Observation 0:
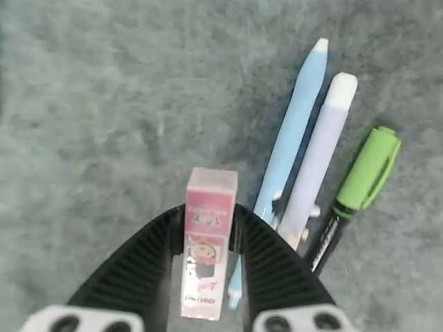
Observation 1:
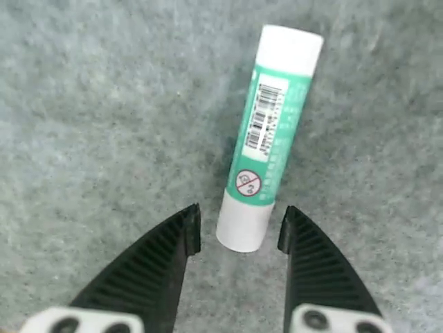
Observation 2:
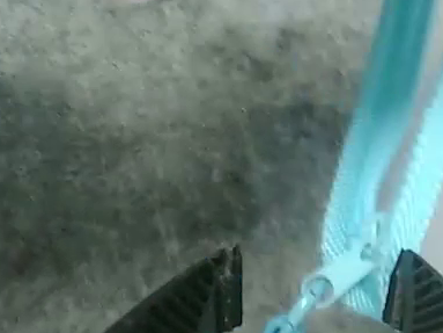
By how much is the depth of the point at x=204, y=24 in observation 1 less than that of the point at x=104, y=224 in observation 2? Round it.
8cm

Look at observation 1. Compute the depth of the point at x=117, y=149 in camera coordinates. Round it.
13cm

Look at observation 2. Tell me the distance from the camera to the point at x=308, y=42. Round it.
22cm

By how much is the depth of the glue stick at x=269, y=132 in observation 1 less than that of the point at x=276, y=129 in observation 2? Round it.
10cm

